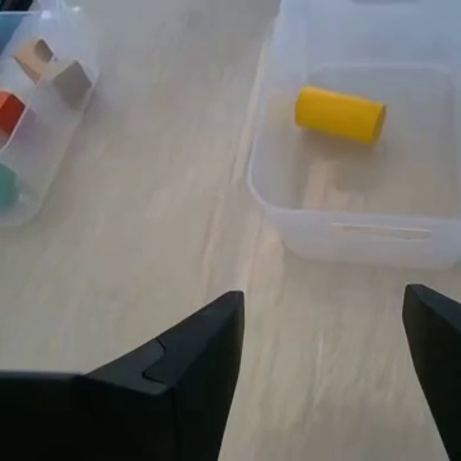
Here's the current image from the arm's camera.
Input: In a swap of the tan block at (35, 55) and the yellow block at (346, 115), is the yellow block at (346, 115)'s trip across the image toward the right or left?
Output: left
Input: For someone looking through this camera's viewfinder, is the yellow block at (346, 115) on their right or left?
Output: right
Input: After a quarter turn to the right, which edge would the tan block at (35, 55) be closer to, the bottom or top?
Output: top
